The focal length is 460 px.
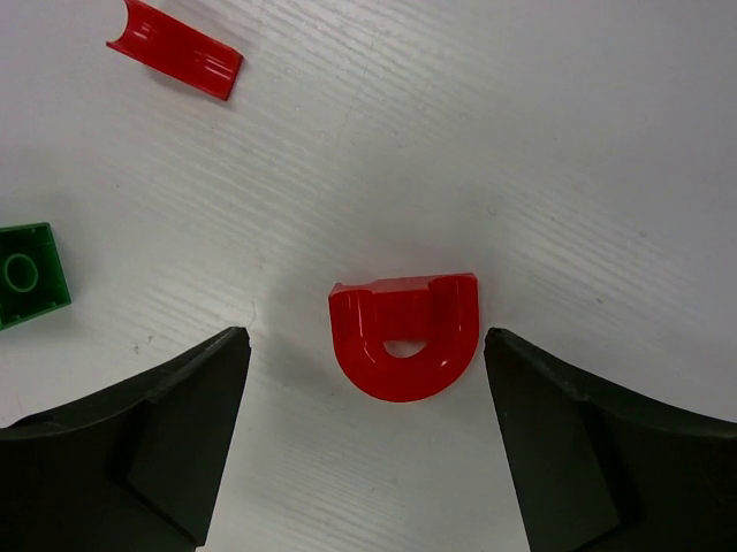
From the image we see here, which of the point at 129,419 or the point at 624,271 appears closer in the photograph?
the point at 129,419

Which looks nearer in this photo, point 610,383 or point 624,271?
point 610,383

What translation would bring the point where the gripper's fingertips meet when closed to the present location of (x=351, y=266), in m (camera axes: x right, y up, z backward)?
(-0.004, 0.024, -0.008)

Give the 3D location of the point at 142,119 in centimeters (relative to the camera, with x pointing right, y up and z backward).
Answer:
(-7.5, 5.2, -15.2)

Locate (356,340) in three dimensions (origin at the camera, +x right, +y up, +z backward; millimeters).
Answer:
(-3, -21, -146)

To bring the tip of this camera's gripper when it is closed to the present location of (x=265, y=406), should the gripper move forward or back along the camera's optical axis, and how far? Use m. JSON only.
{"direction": "forward", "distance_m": 0.021}

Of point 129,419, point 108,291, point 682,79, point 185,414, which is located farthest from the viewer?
point 108,291

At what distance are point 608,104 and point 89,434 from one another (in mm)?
158

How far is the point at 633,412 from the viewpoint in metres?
0.077

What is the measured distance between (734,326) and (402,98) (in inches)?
5.29

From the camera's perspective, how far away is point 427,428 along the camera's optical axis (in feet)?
0.548

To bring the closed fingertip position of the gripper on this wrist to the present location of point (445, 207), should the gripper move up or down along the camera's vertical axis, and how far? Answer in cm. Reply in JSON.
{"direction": "up", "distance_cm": 4.3}

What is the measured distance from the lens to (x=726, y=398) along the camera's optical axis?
6.15 inches

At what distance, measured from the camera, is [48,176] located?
158mm

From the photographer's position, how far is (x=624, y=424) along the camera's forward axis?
0.069 meters

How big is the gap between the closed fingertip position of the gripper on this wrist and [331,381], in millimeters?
28

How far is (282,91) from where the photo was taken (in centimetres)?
14.6

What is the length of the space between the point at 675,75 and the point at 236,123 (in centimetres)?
13.8

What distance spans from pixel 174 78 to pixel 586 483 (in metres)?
0.159

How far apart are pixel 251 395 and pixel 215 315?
0.033 meters

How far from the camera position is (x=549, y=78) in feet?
0.458

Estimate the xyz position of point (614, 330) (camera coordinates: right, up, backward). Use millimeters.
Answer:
(86, -19, -154)

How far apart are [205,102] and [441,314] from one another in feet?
0.340

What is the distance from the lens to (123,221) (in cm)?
16.0

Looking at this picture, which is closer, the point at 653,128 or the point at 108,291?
the point at 653,128

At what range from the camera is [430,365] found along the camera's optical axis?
0.488 feet

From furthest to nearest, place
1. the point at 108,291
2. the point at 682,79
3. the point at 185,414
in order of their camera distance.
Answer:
1. the point at 108,291
2. the point at 682,79
3. the point at 185,414
